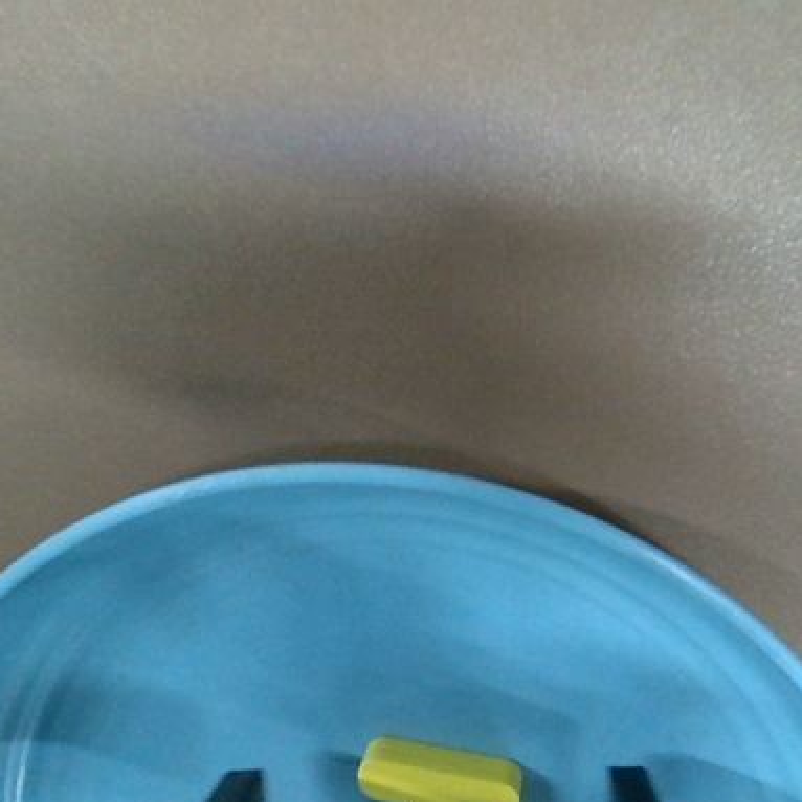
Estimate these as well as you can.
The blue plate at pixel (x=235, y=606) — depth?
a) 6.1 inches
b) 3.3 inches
a

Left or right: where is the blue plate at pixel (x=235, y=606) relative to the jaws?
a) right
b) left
b

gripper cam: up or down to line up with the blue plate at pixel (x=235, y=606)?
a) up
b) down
a

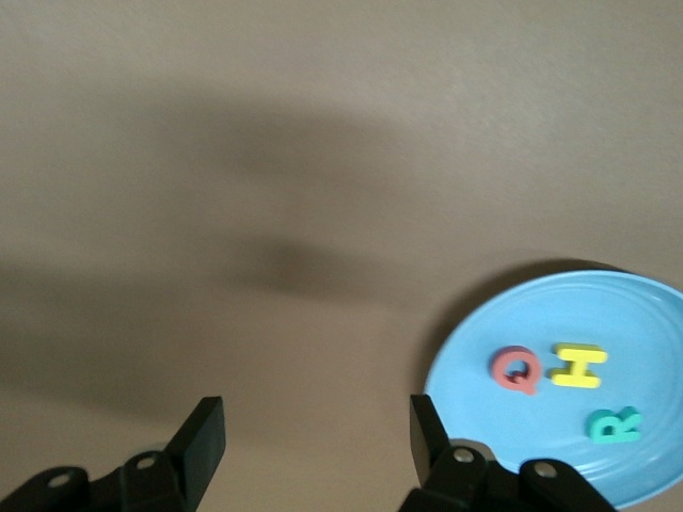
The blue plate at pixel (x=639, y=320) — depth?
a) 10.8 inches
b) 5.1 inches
a

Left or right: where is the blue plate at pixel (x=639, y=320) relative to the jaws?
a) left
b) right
b

